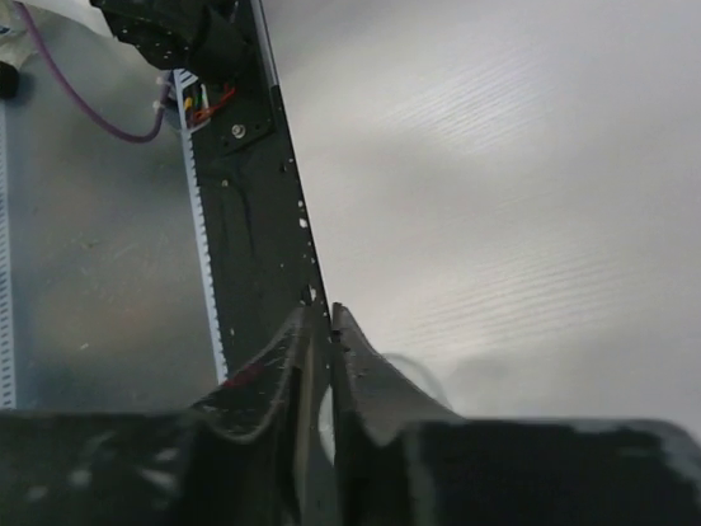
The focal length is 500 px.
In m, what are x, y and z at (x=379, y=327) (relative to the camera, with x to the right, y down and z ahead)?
(0.023, 0.051, 0.399)

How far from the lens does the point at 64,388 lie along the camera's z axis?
572 mm

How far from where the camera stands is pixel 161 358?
1.645 feet

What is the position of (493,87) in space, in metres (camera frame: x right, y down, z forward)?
(0.109, -0.134, 0.378)

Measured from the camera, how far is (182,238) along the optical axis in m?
0.51

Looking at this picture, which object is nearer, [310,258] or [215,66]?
[310,258]

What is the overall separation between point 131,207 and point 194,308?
15.8cm

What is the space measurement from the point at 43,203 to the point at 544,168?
61.7 cm

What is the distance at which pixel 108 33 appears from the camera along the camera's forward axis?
38.9 centimetres

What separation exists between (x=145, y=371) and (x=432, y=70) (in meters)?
0.40

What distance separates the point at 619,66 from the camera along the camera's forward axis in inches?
13.33

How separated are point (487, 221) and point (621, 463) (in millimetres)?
347

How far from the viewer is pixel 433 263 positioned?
1.258ft

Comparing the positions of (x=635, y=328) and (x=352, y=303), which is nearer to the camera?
(x=635, y=328)

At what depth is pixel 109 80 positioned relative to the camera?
607mm

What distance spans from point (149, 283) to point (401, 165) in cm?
30.0

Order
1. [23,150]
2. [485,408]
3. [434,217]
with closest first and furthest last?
[485,408], [434,217], [23,150]

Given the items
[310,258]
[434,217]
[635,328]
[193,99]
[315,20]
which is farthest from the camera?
[193,99]

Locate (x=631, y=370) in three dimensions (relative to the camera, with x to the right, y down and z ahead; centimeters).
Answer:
(17.6, 6.7, 31.5)

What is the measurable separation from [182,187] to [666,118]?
429 mm

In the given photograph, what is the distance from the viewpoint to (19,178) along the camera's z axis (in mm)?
681

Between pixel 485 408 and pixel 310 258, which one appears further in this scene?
pixel 310 258

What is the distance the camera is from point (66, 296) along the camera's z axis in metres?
0.59
